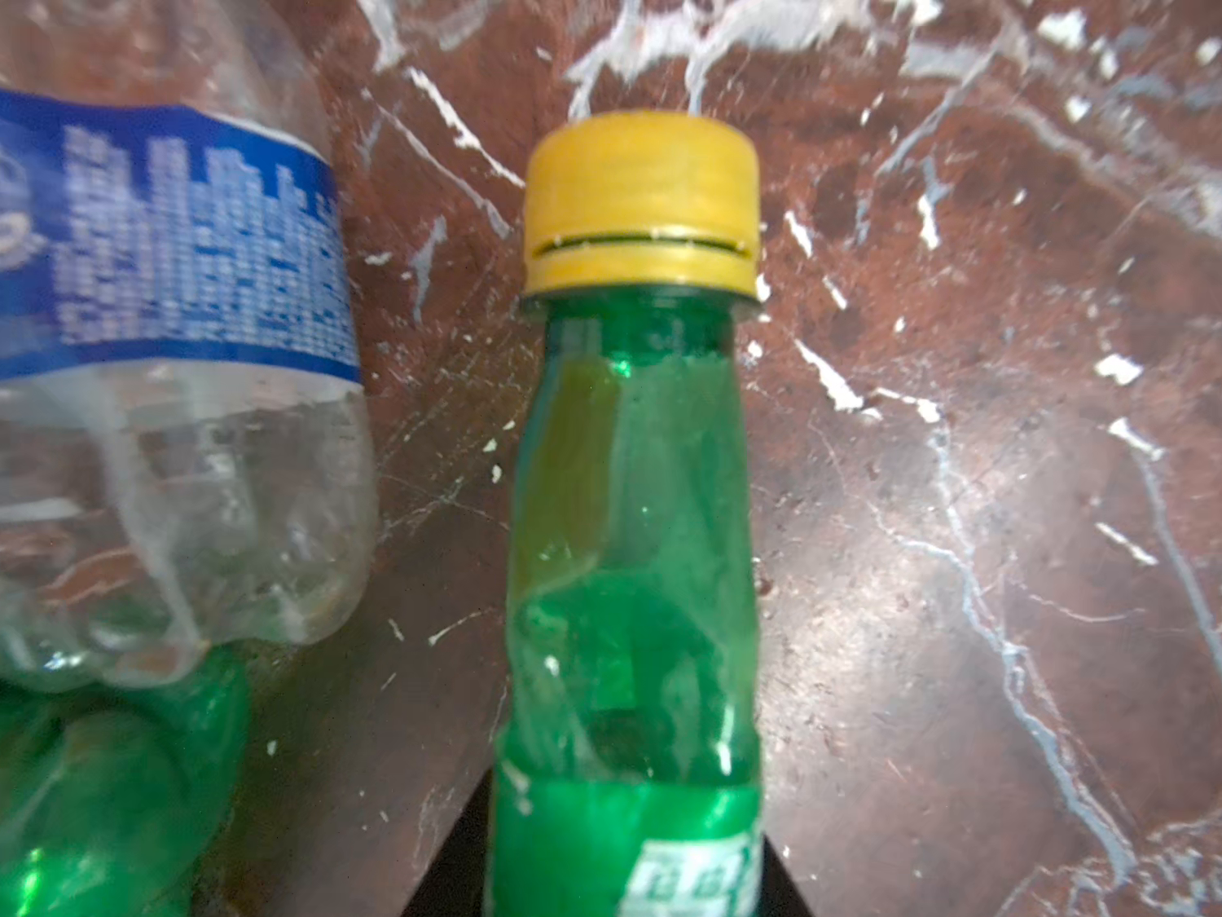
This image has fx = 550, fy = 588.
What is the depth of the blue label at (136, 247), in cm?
8.6
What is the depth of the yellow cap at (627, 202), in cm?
6.8
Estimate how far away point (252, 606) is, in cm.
9.1
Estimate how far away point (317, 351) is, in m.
0.10
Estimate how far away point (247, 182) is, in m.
0.09
